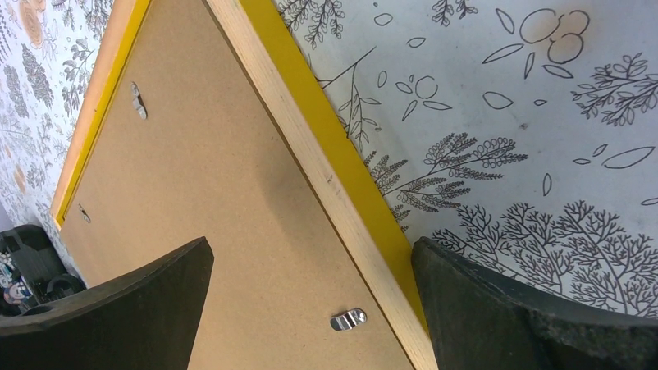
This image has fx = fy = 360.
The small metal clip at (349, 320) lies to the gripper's right.
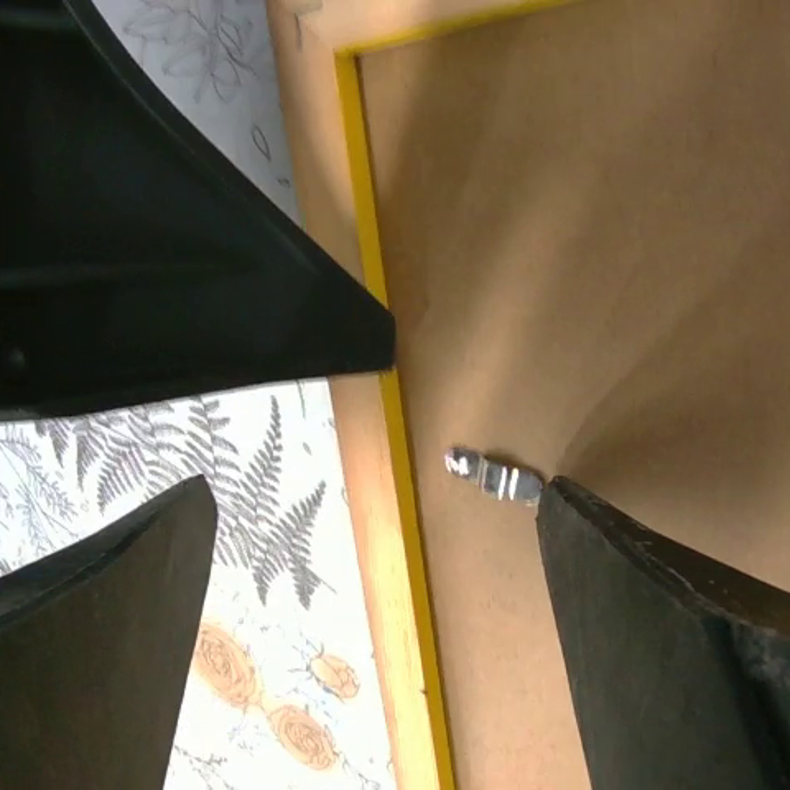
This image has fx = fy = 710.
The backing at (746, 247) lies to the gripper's right.
